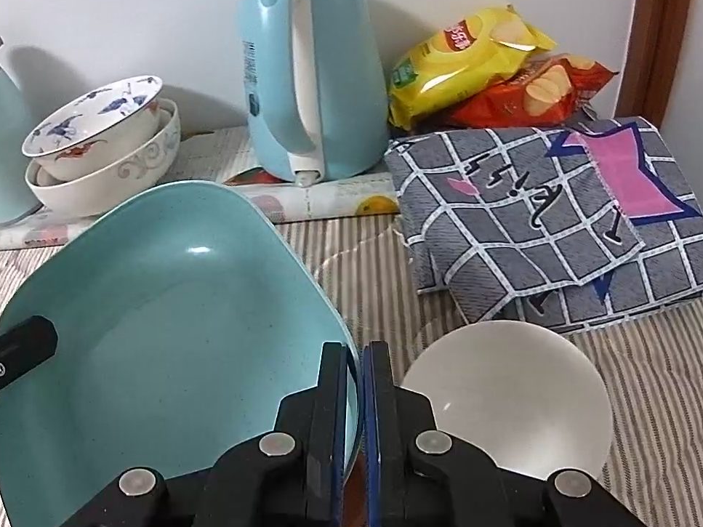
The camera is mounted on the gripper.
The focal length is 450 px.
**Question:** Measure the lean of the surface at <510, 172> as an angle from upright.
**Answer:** Approx. 52 degrees.

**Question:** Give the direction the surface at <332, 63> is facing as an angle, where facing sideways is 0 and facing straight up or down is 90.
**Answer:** Approx. 11 degrees.

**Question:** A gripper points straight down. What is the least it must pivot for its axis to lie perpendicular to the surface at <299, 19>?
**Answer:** Approx. 87 degrees.

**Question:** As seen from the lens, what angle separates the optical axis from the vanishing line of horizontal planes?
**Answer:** Approx. 49 degrees.

